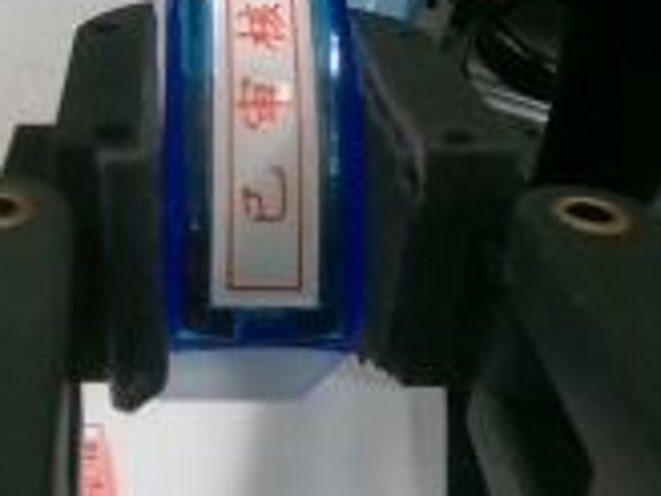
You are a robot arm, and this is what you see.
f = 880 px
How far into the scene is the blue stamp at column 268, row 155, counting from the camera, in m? ~0.098 m
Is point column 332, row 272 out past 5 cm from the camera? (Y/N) Y
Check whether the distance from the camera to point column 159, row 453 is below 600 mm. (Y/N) Y
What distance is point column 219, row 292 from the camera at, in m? ~0.099 m
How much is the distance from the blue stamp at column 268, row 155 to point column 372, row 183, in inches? ~0.5 in
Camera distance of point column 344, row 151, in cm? ~10.1 cm
